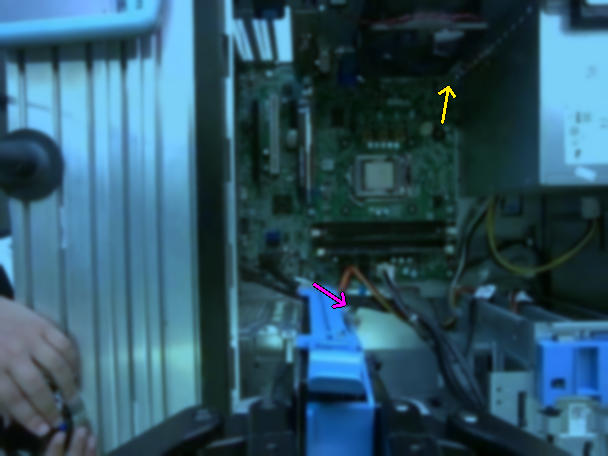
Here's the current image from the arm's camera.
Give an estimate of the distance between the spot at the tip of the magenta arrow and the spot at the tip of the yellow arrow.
Roughly 270 mm.
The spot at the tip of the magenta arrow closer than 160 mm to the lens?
No.
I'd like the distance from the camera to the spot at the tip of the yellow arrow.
Roughly 422 mm.
